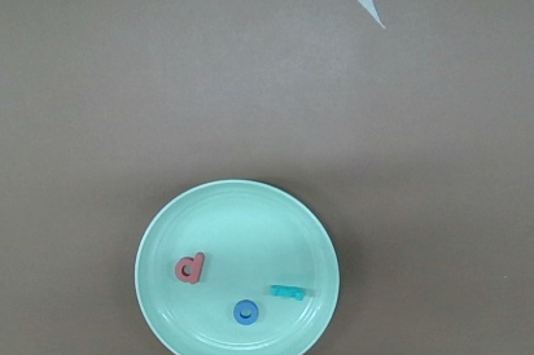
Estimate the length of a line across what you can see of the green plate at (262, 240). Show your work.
Physical size ≈ 19.7 cm
Edge pixels: (135, 277), (338, 277)
Size in the image = 338 - 135 = 203 px
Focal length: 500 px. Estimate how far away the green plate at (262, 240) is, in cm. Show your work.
Depth = focal length · physical size / size in the image = 500 · 19.7 / 203 = 48.5 cm
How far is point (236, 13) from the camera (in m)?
0.469
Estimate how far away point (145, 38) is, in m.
0.477
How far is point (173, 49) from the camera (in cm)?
47.8
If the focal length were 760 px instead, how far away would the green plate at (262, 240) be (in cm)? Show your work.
Depth = focal length · physical size / size in the image = 760 · 19.7 / 203 = 73.8 cm
